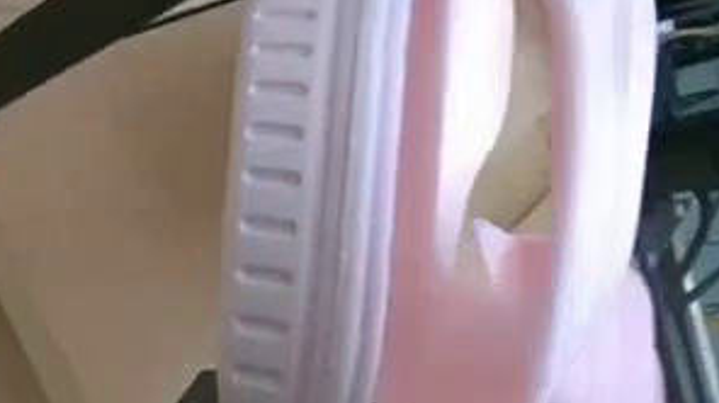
Operator: Distance from camera to pixel (78, 3): does it exceed 0.06 meters? Answer yes or no.
Robot: yes
Operator: How far is pixel (297, 355) from where the picture was taken?
Robot: 0.081 meters
Operator: Which is at less depth: pixel (693, 246) or pixel (353, 188)?
Robot: pixel (353, 188)
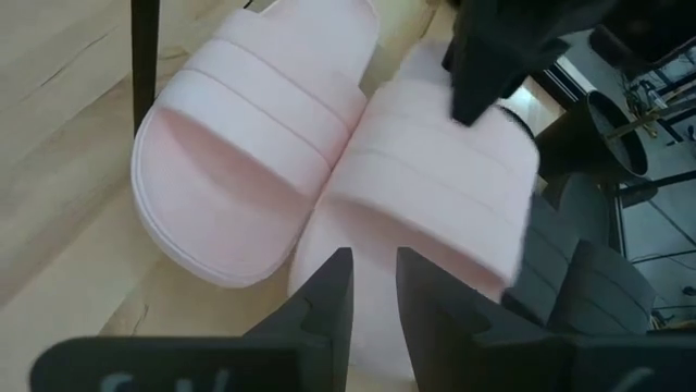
Operator: Distance from camera to pixel (667, 205): does it exceed 2 meters? Answer yes or no.
Robot: yes
Operator: How far is pixel (117, 212) from where the picture was taken?
Robot: 0.211 meters
Operator: Which is at less depth: pixel (662, 235) or pixel (251, 307)?
Robot: pixel (251, 307)
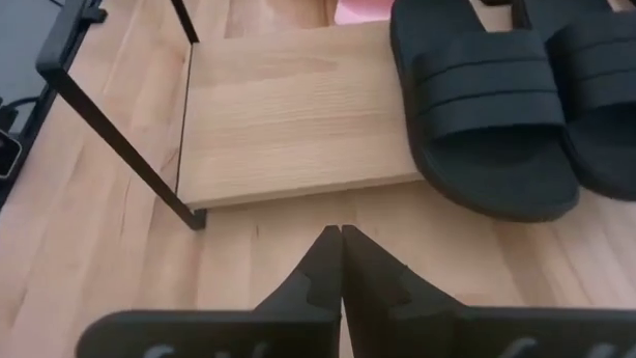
Operator: Distance from camera to pixel (370, 232): does it exceed 0.7 meters? Answer yes or no.
Robot: no
Operator: How far is pixel (223, 241) from where the picture was taken?
Robot: 0.284 meters
Operator: Which is at less depth: pixel (40, 97) or pixel (208, 72)?
Robot: pixel (208, 72)
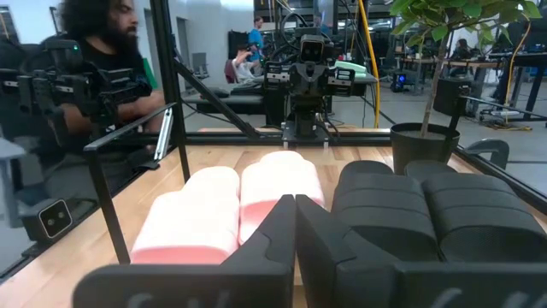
Operator: Distance from camera to pixel (489, 159): does it exceed 1 meter? Answer yes or no.
Robot: no
Operator: How far is pixel (189, 129) from where the picture was taken?
Robot: 0.900 meters
Operator: Which is at less depth: pixel (471, 258) or pixel (480, 125)?
Robot: pixel (471, 258)
